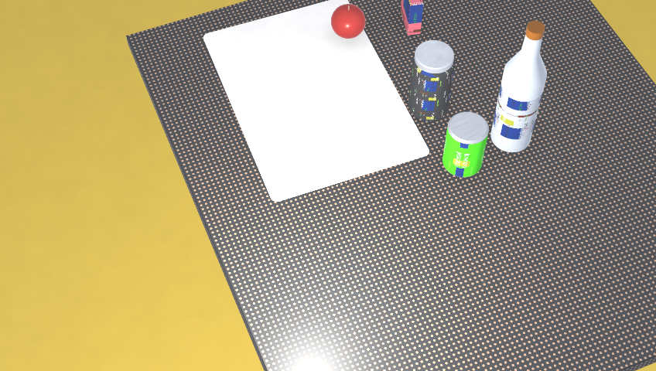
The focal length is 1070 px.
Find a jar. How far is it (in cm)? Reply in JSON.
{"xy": [431, 79], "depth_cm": 195.8}
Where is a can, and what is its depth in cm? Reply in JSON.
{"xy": [465, 144], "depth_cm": 189.9}
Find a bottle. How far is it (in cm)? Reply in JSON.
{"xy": [521, 93], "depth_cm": 188.1}
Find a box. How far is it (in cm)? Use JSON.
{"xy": [412, 15], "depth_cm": 214.6}
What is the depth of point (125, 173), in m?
2.771
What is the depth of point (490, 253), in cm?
189.1
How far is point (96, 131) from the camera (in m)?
2.851
